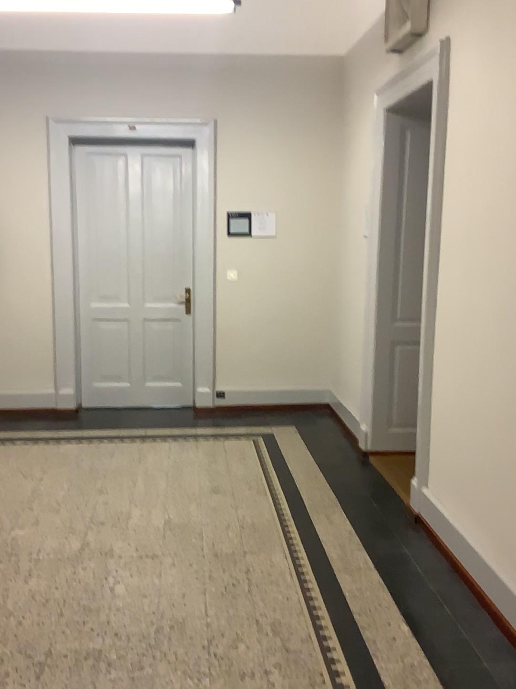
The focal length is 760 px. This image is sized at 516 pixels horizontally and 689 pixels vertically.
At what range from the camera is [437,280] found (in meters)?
3.78

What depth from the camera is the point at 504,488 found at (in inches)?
122

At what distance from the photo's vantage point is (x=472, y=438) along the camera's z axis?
11.3 feet

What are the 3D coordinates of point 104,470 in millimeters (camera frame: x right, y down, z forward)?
(-998, 817, 4921)

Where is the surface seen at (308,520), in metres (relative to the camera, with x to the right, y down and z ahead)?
(0.27, 0.95, 4.12)

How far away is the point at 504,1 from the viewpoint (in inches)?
122

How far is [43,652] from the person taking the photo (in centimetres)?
281

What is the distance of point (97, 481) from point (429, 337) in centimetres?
223

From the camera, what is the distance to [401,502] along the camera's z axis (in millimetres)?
4457

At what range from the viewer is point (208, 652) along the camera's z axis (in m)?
2.82

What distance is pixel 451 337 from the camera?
3760 mm

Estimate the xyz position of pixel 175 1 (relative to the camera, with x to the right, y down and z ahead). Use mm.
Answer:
(-496, -2070, 4552)

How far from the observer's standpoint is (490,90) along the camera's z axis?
3256 mm

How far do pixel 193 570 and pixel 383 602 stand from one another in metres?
0.86

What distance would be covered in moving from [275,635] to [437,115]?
258 cm
